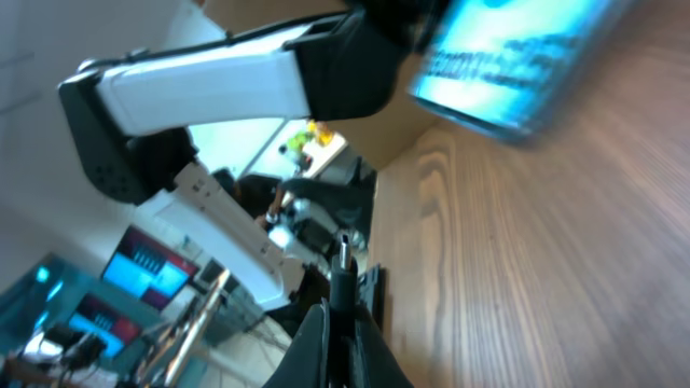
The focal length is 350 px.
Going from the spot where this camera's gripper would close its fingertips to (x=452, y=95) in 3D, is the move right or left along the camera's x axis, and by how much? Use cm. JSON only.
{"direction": "right", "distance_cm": 2.4}

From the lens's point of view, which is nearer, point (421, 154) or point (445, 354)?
point (445, 354)

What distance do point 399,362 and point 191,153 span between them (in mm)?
354

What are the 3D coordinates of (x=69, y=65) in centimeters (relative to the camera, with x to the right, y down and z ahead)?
(-203.7, -95.6, 259.0)

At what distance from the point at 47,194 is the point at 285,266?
11.951 feet

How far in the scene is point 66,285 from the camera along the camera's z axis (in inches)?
129.02

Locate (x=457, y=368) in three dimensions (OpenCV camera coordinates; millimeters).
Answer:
(123, 185, 367)

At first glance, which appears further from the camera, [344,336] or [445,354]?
[445,354]

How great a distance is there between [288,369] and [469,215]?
49.4cm

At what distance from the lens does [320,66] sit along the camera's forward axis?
0.717 ft

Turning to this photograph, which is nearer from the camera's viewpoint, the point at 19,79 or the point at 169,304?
the point at 169,304

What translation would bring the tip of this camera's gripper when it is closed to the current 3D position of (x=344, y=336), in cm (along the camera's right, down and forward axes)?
(0.1, 0.1, -0.9)

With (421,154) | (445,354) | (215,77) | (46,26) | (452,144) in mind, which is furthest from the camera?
(46,26)

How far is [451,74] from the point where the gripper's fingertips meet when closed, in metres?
0.069

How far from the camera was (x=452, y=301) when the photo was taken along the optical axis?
0.434m

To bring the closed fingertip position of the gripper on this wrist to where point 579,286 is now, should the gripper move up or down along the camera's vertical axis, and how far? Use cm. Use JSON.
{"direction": "down", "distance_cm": 5.1}

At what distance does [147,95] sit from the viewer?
0.272 meters

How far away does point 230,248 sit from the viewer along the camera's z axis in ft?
1.253

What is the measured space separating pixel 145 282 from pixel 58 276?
2.535m

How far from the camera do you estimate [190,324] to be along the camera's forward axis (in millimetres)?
1609

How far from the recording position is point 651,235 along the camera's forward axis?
29.6cm

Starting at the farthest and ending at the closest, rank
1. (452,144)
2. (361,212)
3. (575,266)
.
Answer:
(361,212), (452,144), (575,266)

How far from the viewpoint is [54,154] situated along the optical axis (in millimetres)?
2906

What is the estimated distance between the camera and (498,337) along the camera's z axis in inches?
13.81

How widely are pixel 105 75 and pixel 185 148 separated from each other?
0.360 feet

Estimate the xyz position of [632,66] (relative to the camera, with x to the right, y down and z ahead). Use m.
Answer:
(0.367, -0.160, 0.438)

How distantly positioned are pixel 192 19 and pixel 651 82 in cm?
270.3
